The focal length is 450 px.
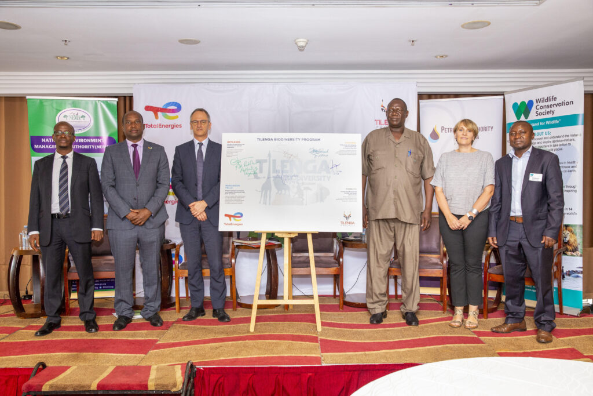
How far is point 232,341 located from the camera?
11.5 ft

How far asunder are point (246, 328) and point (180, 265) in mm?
1029

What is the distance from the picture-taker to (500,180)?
12.3 ft

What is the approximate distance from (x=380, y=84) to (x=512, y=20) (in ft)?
5.32

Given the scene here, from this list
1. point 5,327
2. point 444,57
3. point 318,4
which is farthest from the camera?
point 444,57

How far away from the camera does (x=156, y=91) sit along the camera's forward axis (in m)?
5.14

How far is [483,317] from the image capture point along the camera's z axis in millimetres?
4145

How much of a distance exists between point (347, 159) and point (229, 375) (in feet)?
6.36

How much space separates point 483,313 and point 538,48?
2642mm

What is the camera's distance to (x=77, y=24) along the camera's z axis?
3748 millimetres

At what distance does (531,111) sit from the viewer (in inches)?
187

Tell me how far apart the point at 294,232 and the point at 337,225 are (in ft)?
1.19

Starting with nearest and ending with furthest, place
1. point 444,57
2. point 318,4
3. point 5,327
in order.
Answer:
1. point 318,4
2. point 5,327
3. point 444,57

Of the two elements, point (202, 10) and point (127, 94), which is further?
point (127, 94)

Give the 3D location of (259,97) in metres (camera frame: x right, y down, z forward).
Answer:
(-0.43, -1.14, 5.15)

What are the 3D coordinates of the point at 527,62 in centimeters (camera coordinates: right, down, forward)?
(255, -149, 496)

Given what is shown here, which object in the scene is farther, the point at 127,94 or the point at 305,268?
the point at 127,94

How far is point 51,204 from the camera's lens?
3.75m

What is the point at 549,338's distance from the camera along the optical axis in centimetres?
352

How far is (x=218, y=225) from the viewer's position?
396cm

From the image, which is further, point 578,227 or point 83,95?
point 83,95

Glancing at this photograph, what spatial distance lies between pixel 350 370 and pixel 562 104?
3.45 metres

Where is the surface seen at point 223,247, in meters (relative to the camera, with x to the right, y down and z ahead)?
(-0.76, 0.51, 4.70)
